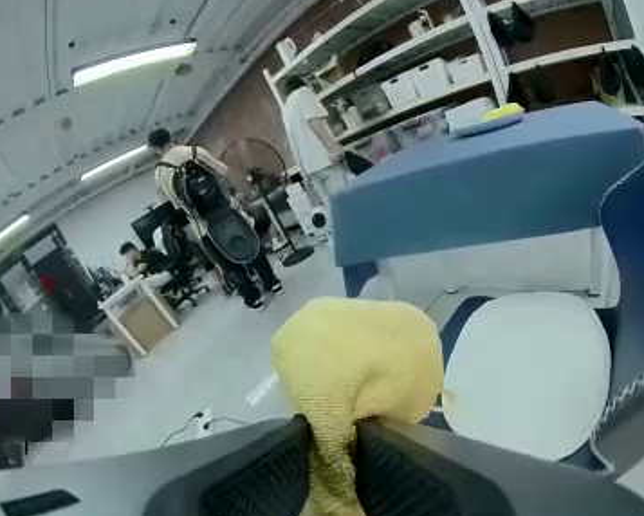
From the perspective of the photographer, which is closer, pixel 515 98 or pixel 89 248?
pixel 515 98

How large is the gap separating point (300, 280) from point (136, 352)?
7.126 ft

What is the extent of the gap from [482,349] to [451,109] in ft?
6.665

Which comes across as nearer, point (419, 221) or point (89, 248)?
point (419, 221)

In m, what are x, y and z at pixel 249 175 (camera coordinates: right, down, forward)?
(-0.752, -0.861, 2.770)

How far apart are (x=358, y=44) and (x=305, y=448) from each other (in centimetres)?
329.1

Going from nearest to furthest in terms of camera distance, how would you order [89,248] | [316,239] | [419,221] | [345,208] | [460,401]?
[460,401] < [419,221] < [345,208] < [316,239] < [89,248]

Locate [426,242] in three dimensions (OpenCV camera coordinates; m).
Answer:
(0.278, -0.044, 0.697)

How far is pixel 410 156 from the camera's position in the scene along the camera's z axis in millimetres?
895

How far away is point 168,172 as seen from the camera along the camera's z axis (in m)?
2.040

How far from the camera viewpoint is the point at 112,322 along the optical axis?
8.744ft

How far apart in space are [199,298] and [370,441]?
413.3 centimetres

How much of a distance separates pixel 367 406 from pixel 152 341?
11.764ft

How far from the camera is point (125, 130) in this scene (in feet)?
13.046

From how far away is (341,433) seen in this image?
93 millimetres

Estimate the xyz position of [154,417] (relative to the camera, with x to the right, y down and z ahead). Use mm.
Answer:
(-1195, 1095, 1557)

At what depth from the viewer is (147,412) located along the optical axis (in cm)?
166.0

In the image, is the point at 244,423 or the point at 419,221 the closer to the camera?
the point at 419,221

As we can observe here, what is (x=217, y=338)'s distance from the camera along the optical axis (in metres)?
2.291

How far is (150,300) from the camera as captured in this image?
9.705ft

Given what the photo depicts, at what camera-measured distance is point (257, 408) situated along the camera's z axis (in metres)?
1.284

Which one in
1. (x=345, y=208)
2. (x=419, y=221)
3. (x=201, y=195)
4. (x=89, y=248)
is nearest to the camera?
(x=419, y=221)

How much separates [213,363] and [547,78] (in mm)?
3186
